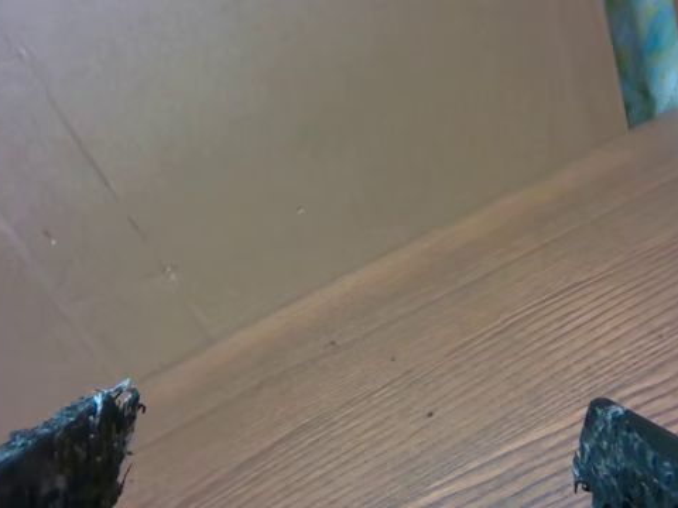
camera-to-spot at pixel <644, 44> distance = 0.60 metres.
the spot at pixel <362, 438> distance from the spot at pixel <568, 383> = 0.16 metres.
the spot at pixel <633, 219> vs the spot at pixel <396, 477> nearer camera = The spot at pixel <396, 477>.
